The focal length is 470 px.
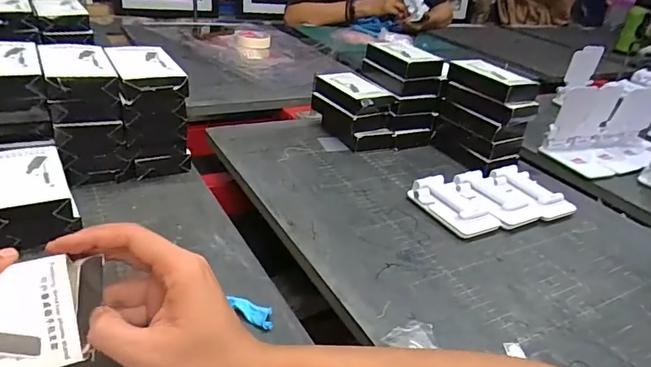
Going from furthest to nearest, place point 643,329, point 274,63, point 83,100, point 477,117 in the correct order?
point 274,63, point 477,117, point 83,100, point 643,329

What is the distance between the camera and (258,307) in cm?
40.8

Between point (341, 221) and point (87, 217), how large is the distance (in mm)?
276

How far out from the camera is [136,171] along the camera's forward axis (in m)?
0.578

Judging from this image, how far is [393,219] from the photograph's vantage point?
0.567 m

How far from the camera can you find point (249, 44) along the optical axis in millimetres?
1185

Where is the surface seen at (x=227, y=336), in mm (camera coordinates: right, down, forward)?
(-63, 97, 303)

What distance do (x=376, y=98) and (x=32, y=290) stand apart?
1.735ft

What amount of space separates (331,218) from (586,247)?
30.7 centimetres

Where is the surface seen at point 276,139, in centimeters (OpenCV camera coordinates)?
(-7.4, -6.7, 71.8)

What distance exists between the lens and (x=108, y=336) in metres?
0.284

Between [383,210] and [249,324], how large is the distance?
24.5 centimetres

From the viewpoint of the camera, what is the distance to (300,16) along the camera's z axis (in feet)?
5.127

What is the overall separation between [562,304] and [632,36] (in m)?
1.665

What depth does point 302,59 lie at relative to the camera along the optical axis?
1.130m

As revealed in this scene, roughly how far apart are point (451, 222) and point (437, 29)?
141.9cm

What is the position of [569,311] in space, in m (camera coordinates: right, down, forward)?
(0.235, 0.123, 0.457)

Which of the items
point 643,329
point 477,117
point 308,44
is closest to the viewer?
point 643,329

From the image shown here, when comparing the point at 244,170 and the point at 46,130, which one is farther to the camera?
the point at 244,170

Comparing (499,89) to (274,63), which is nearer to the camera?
(499,89)

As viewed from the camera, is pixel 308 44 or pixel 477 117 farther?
pixel 308 44

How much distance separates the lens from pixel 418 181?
616 mm

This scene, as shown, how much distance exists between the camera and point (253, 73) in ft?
3.316
